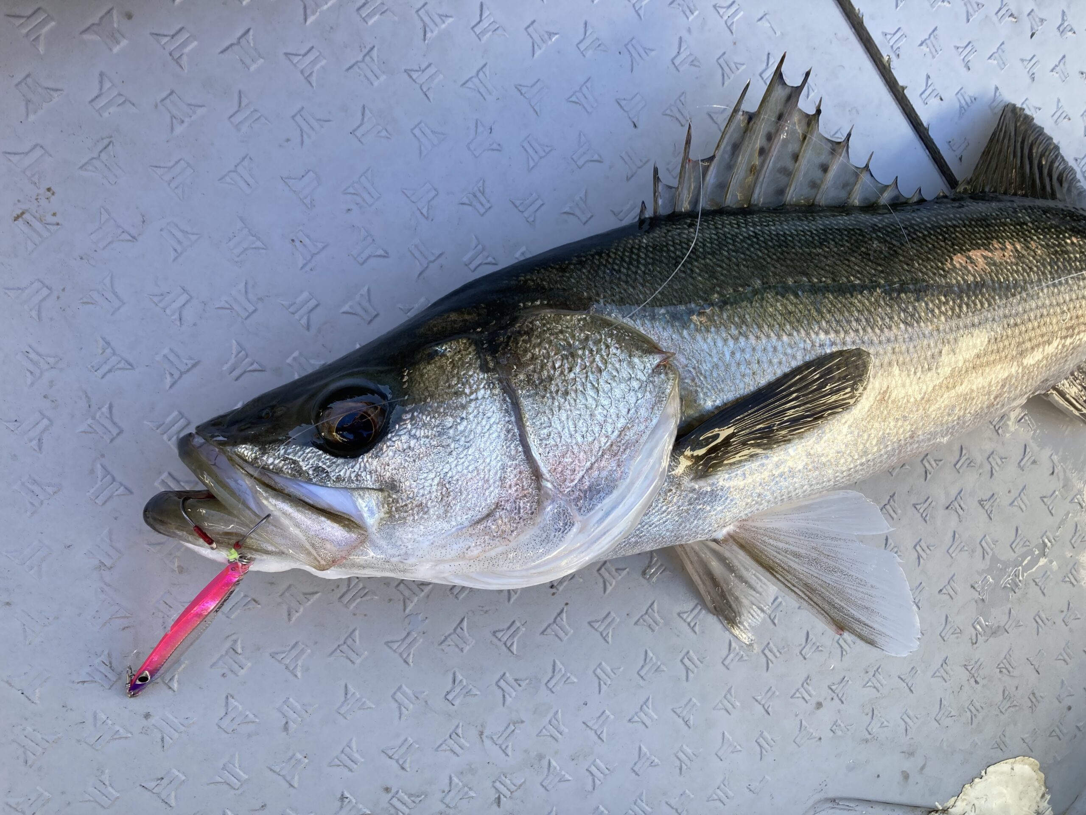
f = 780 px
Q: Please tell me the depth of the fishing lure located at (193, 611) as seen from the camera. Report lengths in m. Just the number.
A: 0.241
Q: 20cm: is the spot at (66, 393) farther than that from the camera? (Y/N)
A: Y
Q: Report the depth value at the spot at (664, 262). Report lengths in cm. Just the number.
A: 22.2
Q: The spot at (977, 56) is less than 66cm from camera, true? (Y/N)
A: Y
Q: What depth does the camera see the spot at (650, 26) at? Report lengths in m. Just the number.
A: 0.299
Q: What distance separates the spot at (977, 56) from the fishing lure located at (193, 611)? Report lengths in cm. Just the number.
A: 37.1
